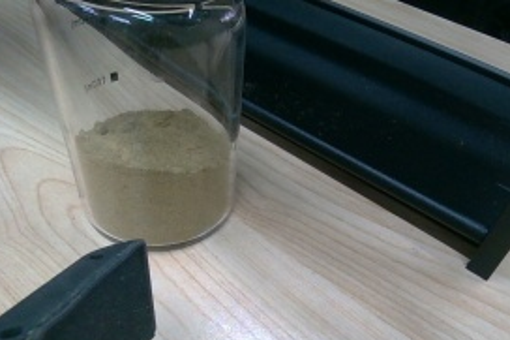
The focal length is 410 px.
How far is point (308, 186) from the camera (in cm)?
19.8
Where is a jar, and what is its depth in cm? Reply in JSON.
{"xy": [143, 59], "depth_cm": 11.2}
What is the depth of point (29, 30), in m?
0.265
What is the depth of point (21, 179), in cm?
16.9
